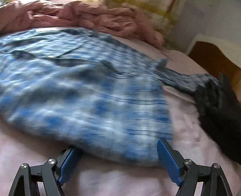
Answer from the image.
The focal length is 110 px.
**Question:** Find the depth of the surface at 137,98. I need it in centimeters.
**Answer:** 17.0 cm

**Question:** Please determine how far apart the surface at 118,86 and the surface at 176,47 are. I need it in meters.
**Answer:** 1.356 m

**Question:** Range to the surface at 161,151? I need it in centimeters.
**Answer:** 9.4 cm

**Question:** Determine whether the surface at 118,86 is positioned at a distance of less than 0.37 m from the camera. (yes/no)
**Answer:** yes

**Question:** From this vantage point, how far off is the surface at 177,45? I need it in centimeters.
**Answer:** 116.1 cm

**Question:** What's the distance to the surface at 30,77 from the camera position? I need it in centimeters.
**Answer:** 14.8 cm

